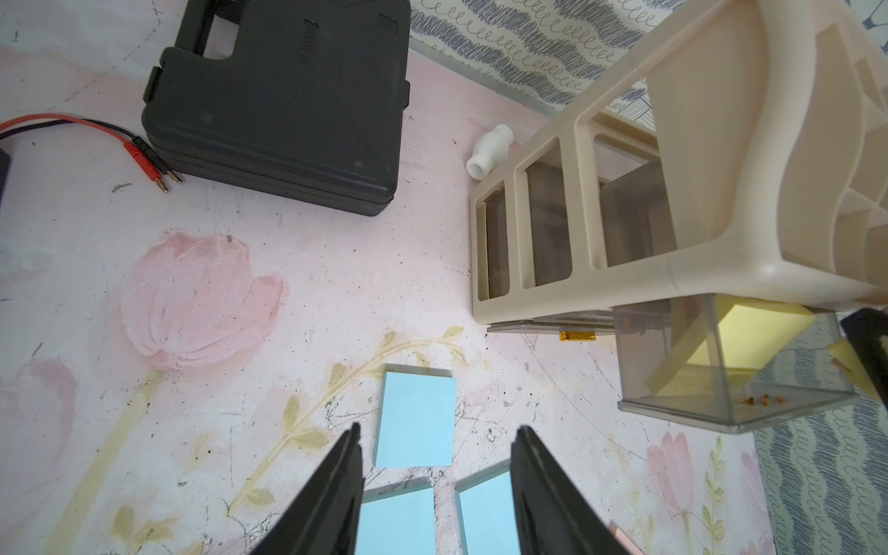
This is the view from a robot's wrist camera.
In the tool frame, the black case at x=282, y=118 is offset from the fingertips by 124 millimeters left, 76 millimeters up and 211 millimeters forward.
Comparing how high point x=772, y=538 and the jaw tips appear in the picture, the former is lower.
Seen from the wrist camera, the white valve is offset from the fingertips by 67 millimeters right.
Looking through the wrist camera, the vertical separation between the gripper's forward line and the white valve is 41 millimeters up.
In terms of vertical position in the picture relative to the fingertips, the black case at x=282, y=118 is further up.
